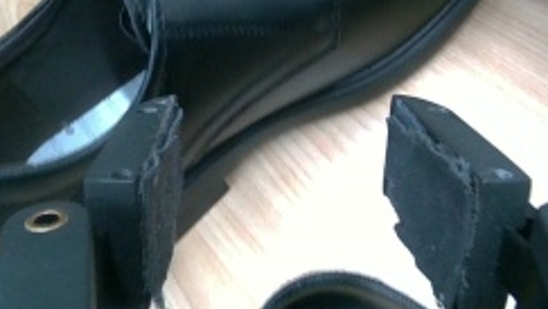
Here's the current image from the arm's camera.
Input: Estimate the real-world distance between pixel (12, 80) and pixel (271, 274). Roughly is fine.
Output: 13cm.
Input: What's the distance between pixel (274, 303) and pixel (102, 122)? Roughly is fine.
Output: 10cm.
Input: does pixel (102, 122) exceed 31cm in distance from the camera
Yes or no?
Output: No.
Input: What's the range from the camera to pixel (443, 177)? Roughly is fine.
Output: 8cm.
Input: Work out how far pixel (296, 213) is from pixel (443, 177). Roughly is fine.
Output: 13cm.
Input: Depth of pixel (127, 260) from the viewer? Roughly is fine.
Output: 7cm.
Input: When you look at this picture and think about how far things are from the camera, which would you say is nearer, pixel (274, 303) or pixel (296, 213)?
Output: Pixel (274, 303).
